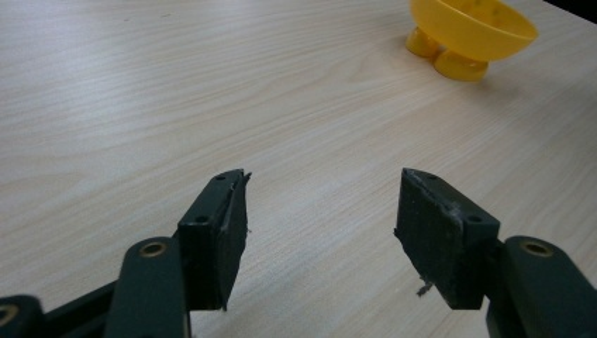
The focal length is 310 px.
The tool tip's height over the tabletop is 5.1 cm.
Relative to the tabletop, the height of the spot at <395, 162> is 0.0 cm.
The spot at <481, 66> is 1.9 cm above the tabletop.
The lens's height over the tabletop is 13.9 cm.
